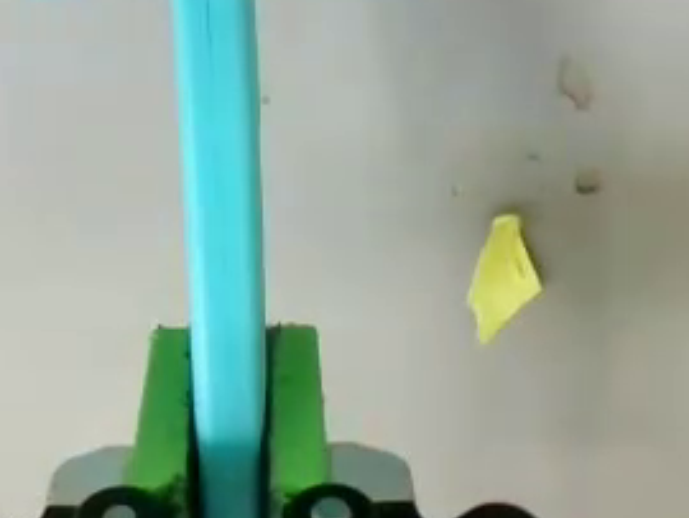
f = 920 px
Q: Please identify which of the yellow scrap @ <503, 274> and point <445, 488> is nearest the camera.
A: the yellow scrap @ <503, 274>
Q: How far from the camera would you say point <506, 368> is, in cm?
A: 22.4 centimetres
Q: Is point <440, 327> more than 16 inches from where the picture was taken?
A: nope
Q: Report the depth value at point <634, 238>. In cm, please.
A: 19.3 centimetres
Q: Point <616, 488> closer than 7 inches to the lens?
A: nope
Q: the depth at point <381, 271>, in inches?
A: 9.0 inches
